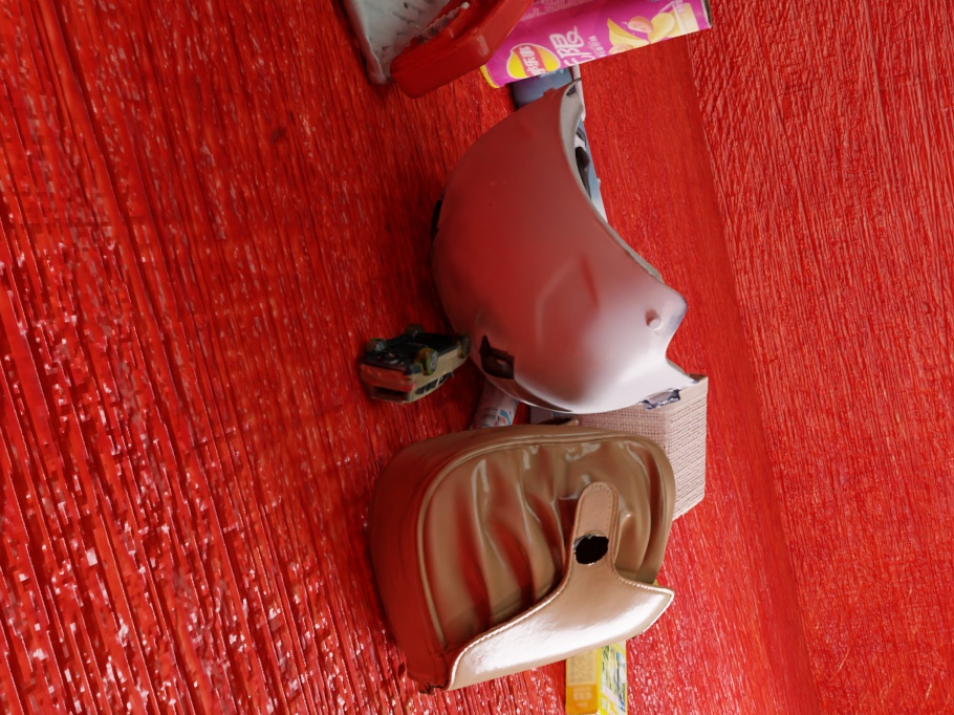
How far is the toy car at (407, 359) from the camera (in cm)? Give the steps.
Opposite edges: (361, 381), (469, 343)
True size: about 7.1 cm
Apparent size = sqrt((469 - 361)^2 + (381 - 343)^2) = 114 px
Focal length: about 960 px
Distance = focal length * true size / apparent size = 960 * 7.1 / 114 = 59.8 cm
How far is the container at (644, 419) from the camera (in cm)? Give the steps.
Opposite edges: (673, 391), (673, 518)
True size: about 10.7 cm
Apparent size = 518 - 391 = 127 px
Distance = focal length * true size / apparent size = 960 * 10.7 / 127 = 80.9 cm
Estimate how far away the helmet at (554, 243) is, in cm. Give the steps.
Opposite edges: (495, 124), (632, 406)
True size: about 22.6 cm
Apparent size = sqrt((632 - 495)^2 + (406 - 124)^2) = 314 px
Distance = focal length * true size / apparent size = 960 * 22.6 / 314 = 69.1 cm
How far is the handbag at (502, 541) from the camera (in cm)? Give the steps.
Opposite edges: (368, 537), (668, 537)
True size: about 18.1 cm
Apparent size = 668 - 368 = 300 px
Distance = focal length * true size / apparent size = 960 * 18.1 / 300 = 57.9 cm
